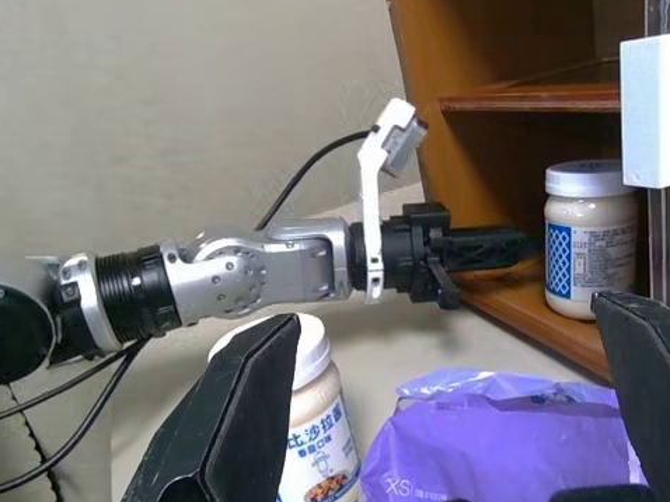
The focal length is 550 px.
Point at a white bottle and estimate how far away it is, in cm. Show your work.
Pixel: (590, 208)
Opposite edges: (547, 239), (635, 239)
Span in pixels = 635 - 547 = 88 px
True span ~ 5.2 cm
Depth = focal length * true span / span in pixels = 550 * 5.2 / 88 = 32.5 cm
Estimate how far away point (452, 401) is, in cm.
21.6
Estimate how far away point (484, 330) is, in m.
0.405
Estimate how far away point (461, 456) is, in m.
0.198
